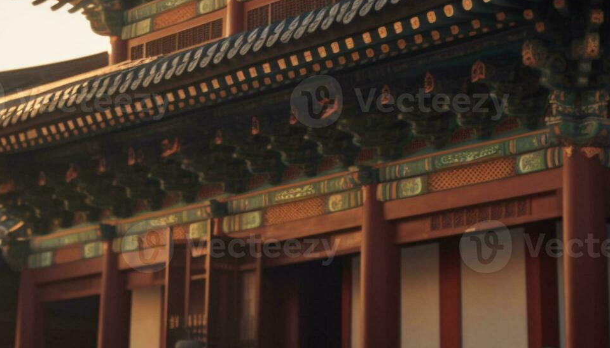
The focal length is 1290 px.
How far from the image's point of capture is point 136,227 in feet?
60.2

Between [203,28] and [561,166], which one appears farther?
[203,28]

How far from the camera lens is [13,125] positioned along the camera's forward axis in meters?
17.5

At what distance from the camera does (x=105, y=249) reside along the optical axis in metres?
18.7

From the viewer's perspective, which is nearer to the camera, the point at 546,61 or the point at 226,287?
the point at 546,61

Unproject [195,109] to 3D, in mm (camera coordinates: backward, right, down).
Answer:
(-16089, -1370, -808)

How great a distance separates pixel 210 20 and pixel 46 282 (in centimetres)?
486

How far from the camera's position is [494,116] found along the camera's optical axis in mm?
13758

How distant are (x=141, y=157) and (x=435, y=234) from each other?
4.96 meters

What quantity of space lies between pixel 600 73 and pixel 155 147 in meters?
6.85

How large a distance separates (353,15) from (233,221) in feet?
15.3

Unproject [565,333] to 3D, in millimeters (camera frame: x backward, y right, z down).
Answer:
(-12767, 2551, 1557)

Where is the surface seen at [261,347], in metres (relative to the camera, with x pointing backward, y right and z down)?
(-15.96, -0.54, 2.13)

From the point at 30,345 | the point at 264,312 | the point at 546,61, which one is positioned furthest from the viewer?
the point at 30,345

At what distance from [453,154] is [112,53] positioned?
7693 mm

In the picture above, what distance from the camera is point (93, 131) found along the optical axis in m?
17.0

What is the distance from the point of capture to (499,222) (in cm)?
1366

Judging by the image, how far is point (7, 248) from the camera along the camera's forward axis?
796 inches

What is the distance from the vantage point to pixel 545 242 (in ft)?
46.5

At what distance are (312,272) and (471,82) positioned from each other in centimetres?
454

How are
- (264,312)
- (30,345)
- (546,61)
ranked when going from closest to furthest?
(546,61) < (264,312) < (30,345)

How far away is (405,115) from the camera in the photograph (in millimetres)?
14233
